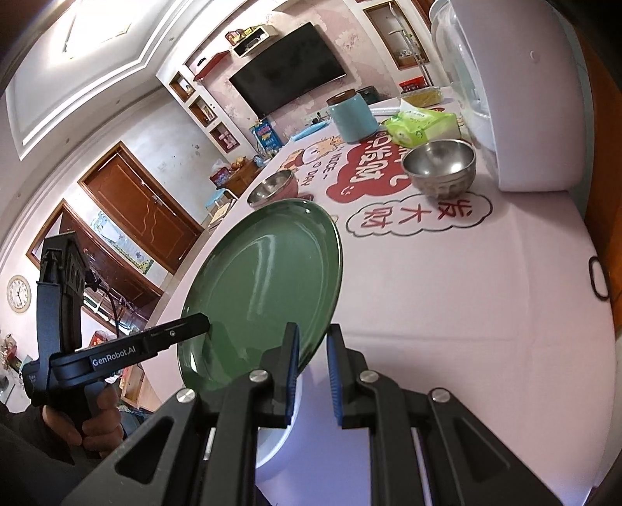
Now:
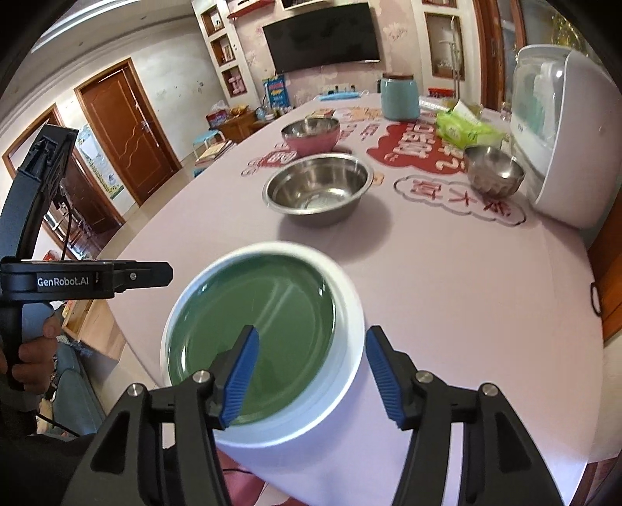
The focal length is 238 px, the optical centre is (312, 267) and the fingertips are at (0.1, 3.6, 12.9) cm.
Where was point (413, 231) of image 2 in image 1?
[360, 273]
